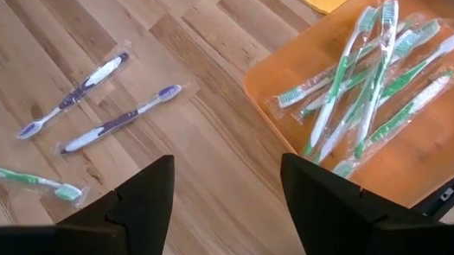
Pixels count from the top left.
Q: How far is the orange tray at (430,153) displaced sideways from the gripper fingers?
1. 9 in right
2. 9 in left
A: 1
Q: By how much, and which way, is the green-and-white toothbrush at (387,130) off to the side of the gripper?
1. 8 in right
2. 8 in left
A: 1
Q: How far in front of the end effector tip, along its axis, is the green-and-white toothbrush at (387,130)?
1. 23 in
2. 7 in
3. 16 in
4. 11 in
A: 2
Q: fingertips to the orange tray, forward component along the approach axis only?
1. 26 in
2. 13 in
3. 7 in
A: 3
